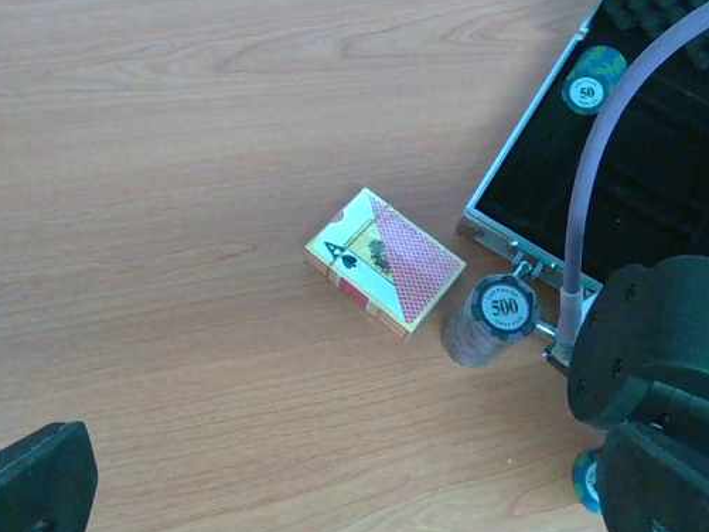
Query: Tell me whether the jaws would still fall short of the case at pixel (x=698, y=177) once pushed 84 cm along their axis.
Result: No.
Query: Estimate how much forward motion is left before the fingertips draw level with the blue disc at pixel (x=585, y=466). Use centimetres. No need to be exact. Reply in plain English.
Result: Approx. 18 cm.
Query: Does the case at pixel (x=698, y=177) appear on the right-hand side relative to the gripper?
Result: Yes.
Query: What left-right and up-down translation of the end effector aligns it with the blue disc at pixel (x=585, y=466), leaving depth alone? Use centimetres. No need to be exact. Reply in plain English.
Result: About 15 cm right and 18 cm down.
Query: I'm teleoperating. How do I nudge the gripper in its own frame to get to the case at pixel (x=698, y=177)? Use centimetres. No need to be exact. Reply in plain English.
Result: The gripper should go 27 cm right, 5 cm down and 34 cm forward.
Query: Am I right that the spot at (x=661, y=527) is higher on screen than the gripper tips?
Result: No.
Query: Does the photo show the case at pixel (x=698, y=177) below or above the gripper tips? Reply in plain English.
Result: The case at pixel (x=698, y=177) appears above the gripper tips in the photo.
